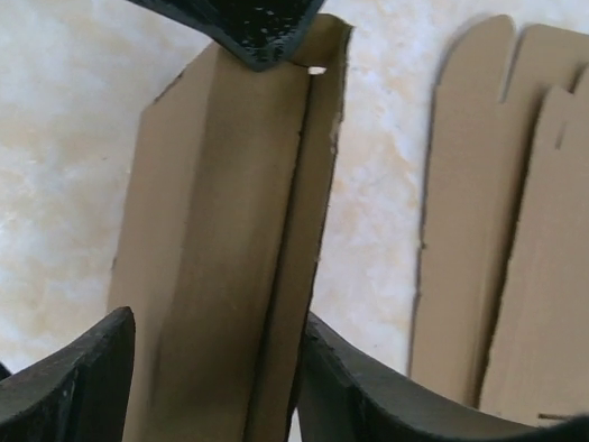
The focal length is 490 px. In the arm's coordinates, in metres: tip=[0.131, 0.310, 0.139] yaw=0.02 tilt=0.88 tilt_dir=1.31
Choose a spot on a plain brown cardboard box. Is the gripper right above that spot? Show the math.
Plain brown cardboard box: pixel (236, 150)
Where the gripper would land: (211, 315)
Gap right in the picture ≈ 0.003 m
Gap up in the picture ≈ 0.049 m
Picture right, in the arm's axes = (cos(yaw), sin(yaw)) = (cos(0.02), sin(0.02)) = (1.000, 0.020)
Picture up, in the arm's axes = (-sin(yaw), cos(yaw)) = (-0.020, 1.000)
Move = gap right × picture right + gap up × picture up = 0.003 × (1.000, 0.020) + 0.049 × (-0.020, 1.000) = (0.002, 0.049) m
Goal = tip + move = (0.131, 0.310) + (0.002, 0.049) = (0.133, 0.359) m
Distance to move = √(0.002² + 0.049²) = 0.049 m
Lined up (within 0.02 m)? 0.049 ≥ 0.02, so no
